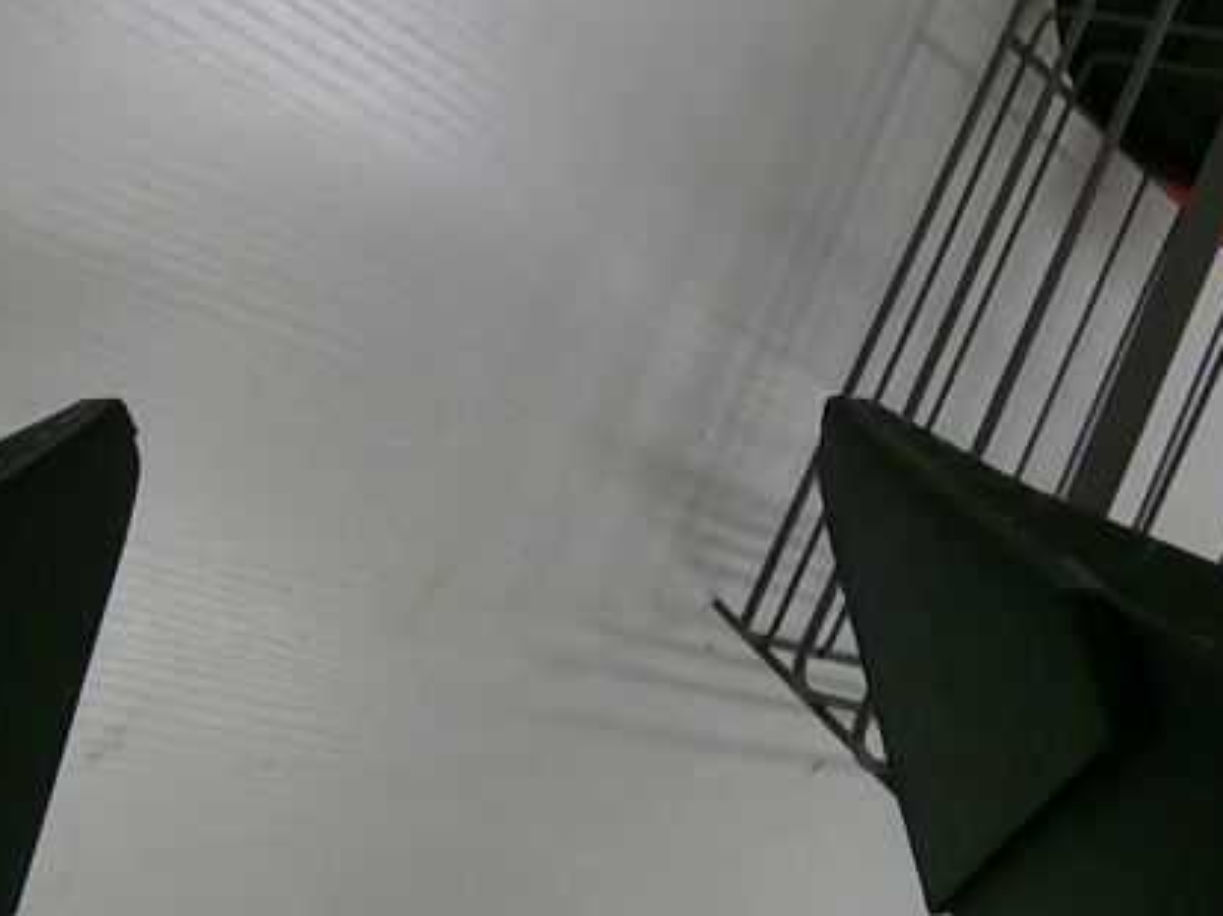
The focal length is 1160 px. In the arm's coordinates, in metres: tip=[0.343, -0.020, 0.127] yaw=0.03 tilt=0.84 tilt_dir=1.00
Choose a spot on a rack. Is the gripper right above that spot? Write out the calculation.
Rack: pixel (1100, 296)
Where the gripper would land: (193, 271)
Offset right in the image ≈ 0.336 m
Offset up in the image ≈ -0.049 m
Image right, in the arm's axes = (cos(yaw), sin(yaw)) = (cos(0.03), sin(0.03)) = (1.000, 0.030)
Image up, in the arm's axes = (-sin(yaw), cos(yaw)) = (-0.030, 1.000)
Move = offset right · image right + offset up · image up = 0.336 · (1.000, 0.030) + (-0.049) · (-0.030, 1.000) = (0.337, -0.039) m
Goal = tip + move = (0.343, -0.020) + (0.337, -0.039) = (0.680, -0.059) m
Length of the move = √(0.337² + (-0.039)²) = 0.339 m
Lined up (within 0.02 m)? 0.339 ≥ 0.02, so no
